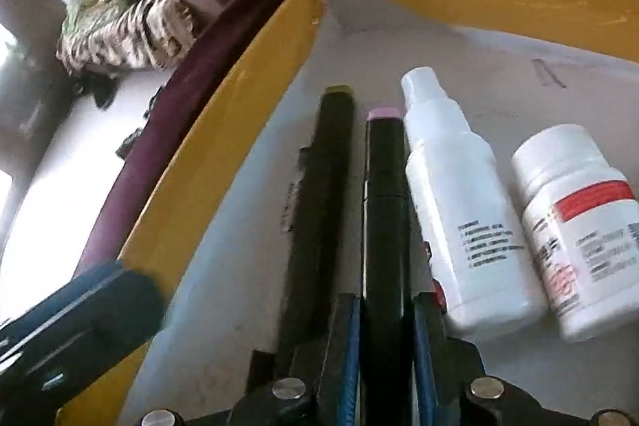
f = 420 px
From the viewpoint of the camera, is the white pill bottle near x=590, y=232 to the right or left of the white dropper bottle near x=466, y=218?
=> right
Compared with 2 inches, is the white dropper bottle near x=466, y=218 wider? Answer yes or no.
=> no
